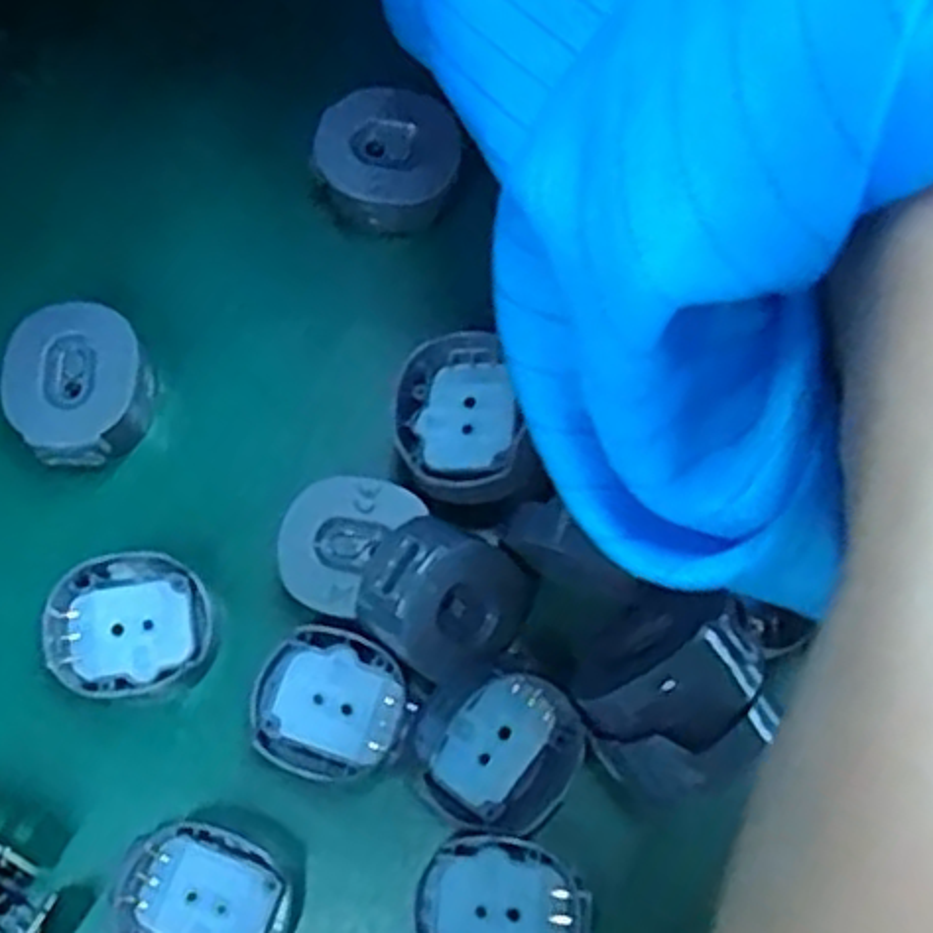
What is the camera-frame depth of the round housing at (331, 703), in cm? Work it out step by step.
Edges: (250, 705), (412, 705)
Actual span across the line of sight: about 2.9 cm
Apparent span = 412 - 250 = 162 px
Focal length: about 1130 px
Depth = focal length * actual span / apparent span = 1130 * 2.9 / 162 = 20.2 cm
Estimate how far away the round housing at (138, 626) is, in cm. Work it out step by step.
Edges: (40, 626), (214, 626)
Actual span across the line of sight: about 3.2 cm
Apparent span = 214 - 40 = 174 px
Depth = focal length * actual span / apparent span = 1130 * 3.2 / 174 = 20.8 cm
